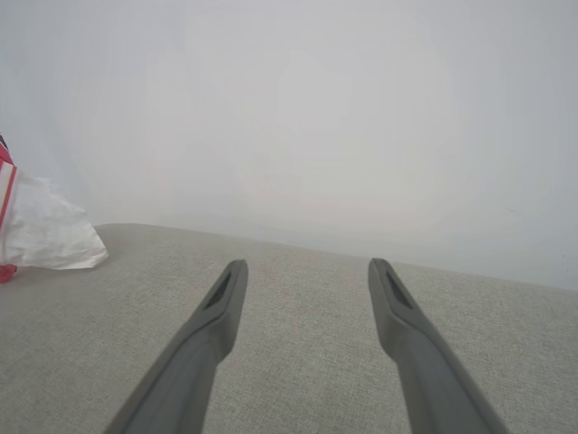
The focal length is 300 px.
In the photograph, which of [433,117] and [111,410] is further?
[433,117]

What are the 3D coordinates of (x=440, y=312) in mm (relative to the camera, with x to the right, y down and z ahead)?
(144, 91, 278)

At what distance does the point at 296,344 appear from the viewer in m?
0.260

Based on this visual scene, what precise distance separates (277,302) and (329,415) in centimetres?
12.2

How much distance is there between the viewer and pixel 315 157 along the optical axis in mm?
494

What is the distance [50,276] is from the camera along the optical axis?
421 millimetres

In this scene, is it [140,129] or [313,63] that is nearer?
[313,63]

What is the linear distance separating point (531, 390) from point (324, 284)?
7.57 inches

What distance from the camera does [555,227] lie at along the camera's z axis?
396 mm

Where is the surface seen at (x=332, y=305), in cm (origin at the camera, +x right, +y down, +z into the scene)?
(4.4, 8.9, 29.8)

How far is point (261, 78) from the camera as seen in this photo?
469mm

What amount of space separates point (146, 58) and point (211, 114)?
0.156 metres

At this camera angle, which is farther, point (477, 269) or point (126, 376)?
point (477, 269)

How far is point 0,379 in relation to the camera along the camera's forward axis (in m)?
0.272

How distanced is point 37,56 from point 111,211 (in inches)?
14.85

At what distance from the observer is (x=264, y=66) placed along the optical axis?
45.8cm

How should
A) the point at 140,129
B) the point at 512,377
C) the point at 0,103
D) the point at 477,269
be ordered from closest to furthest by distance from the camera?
the point at 512,377, the point at 477,269, the point at 140,129, the point at 0,103

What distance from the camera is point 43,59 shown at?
0.652m

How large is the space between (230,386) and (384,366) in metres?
0.121

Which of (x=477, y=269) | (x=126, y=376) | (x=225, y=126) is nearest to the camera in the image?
(x=126, y=376)

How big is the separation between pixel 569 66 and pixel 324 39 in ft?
0.961

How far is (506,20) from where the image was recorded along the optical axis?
321 millimetres

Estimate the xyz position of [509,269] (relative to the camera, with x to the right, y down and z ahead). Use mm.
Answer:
(343, 82, 449)
